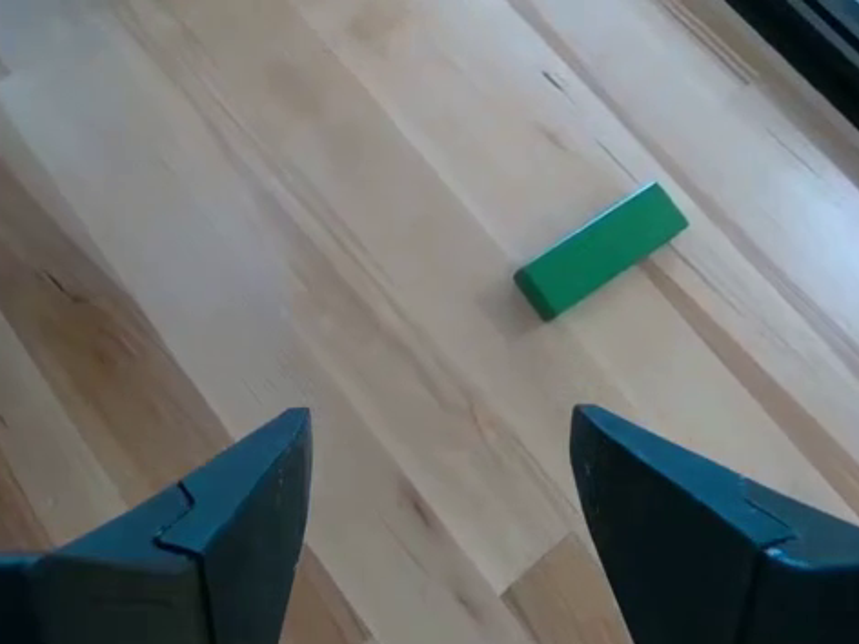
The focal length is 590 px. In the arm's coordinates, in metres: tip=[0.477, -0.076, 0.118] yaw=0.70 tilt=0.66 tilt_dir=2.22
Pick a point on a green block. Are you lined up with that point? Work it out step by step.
Green block: pixel (637, 226)
Going straight down, the gripper lands at: (408, 470)
Gap right in the picture ≈ 0.097 m
Gap up in the picture ≈ 0.099 m
Picture right, in the arm's axes = (cos(yaw), sin(yaw)) = (cos(0.70), sin(0.70)) = (0.765, 0.644)
Picture up, in the arm's axes = (-sin(yaw), cos(yaw)) = (-0.644, 0.765)
Move = gap right × picture right + gap up × picture up = 0.097 × (0.765, 0.644) + 0.099 × (-0.644, 0.765) = (0.010, 0.138) m
Target = tip + move = (0.477, -0.076) + (0.010, 0.138) = (0.487, 0.062) m
Distance to move = √(0.010² + 0.138²) = 0.138 m
Lined up (within 0.02 m)? 0.138 ≥ 0.02, so no
